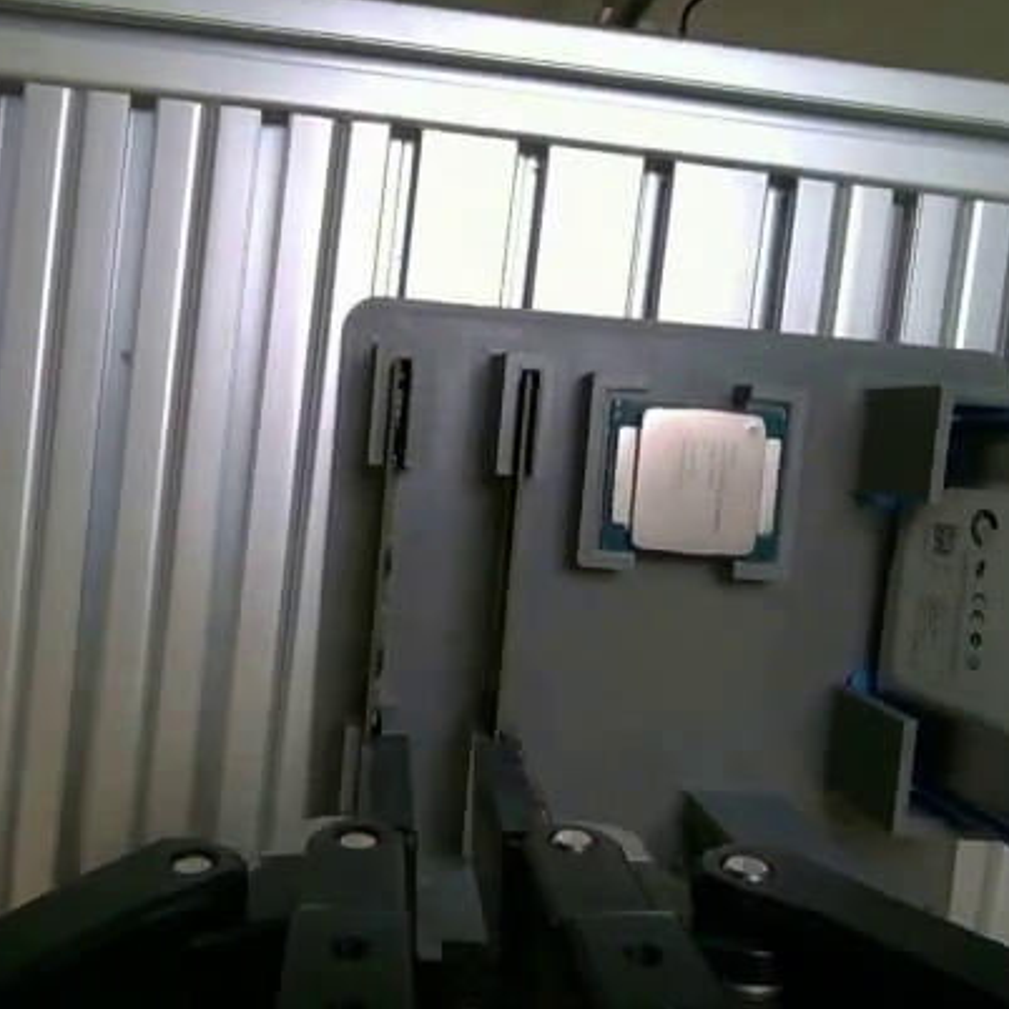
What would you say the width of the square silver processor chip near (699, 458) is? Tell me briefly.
Looks like 38 mm.
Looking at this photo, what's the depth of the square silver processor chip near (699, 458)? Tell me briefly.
The square silver processor chip near (699, 458) sits about 292 mm away.
